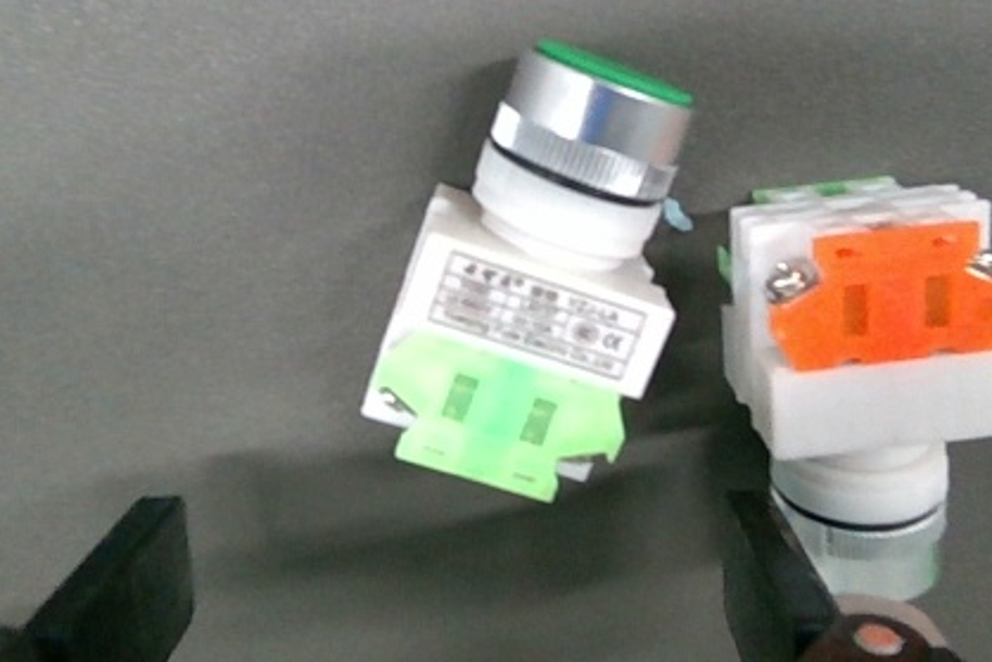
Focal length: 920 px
1. Sliding the green block at <497, 421> straight sideways in the image until it meets the orange-block switch at <903, 290>, which direction would it travel: left or right?
Right.
2. After rotating the image 180 degrees, would the orange-block switch at <903, 290> be shown higher than the green block at <497, 421>?
No.
3. Is the orange-block switch at <903, 290> most distant from the left or right edge of the photo?
Left.
